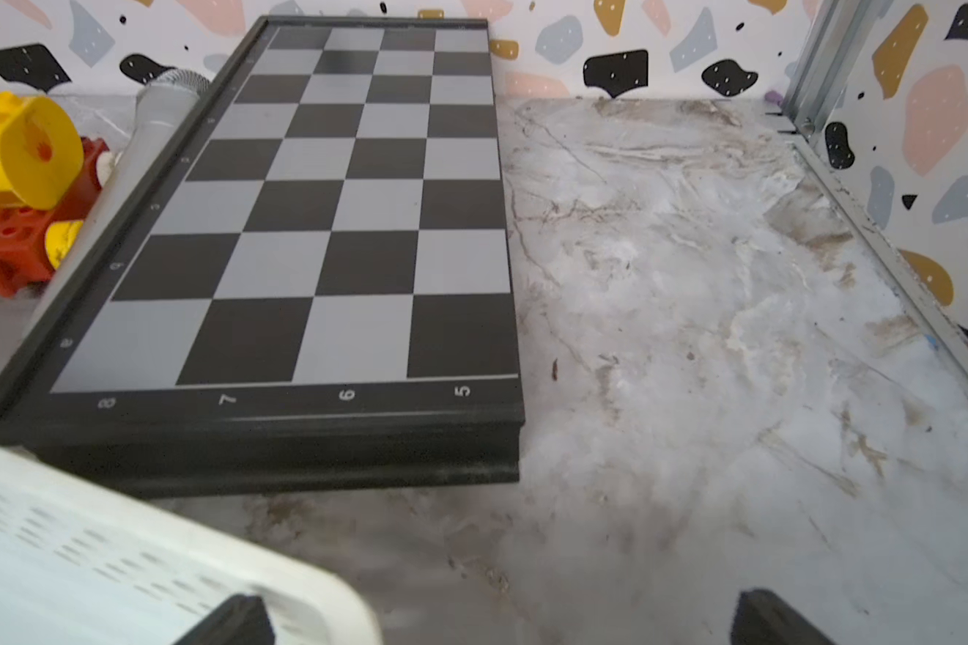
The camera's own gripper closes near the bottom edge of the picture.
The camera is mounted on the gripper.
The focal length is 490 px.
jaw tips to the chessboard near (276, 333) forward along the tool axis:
102 millimetres
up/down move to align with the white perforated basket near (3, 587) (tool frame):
down by 48 millimetres
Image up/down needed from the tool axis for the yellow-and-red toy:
up
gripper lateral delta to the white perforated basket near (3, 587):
left by 159 millimetres
